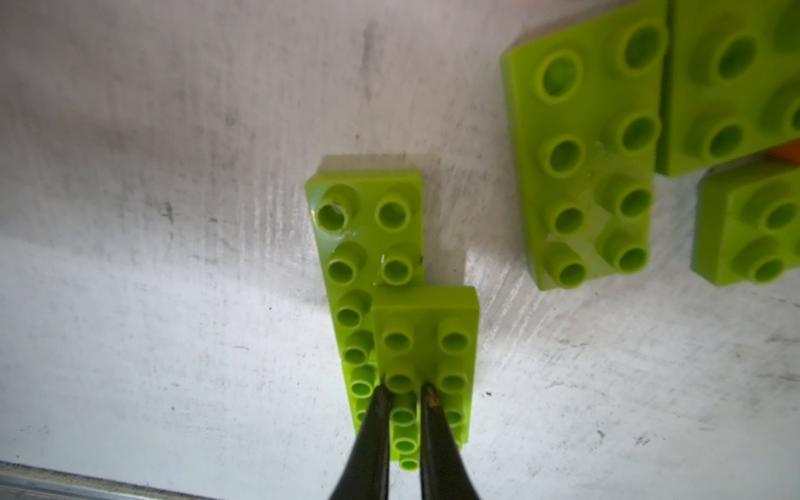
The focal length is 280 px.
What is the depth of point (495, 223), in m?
0.092
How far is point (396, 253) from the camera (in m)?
0.079
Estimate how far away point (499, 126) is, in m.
0.080
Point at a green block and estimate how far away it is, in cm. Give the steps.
Location: (581, 78)
Edges: (582, 24), (616, 273)
Size in pixels = √((616 - 582)² + (273 - 24)²) = 251 px
True size ≈ 6.1 cm
Depth = focal length × true size / size in pixels = 280 × 6.1 / 251 = 6.8 cm
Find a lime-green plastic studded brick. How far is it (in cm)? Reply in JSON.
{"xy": [426, 318], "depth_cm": 8.2}
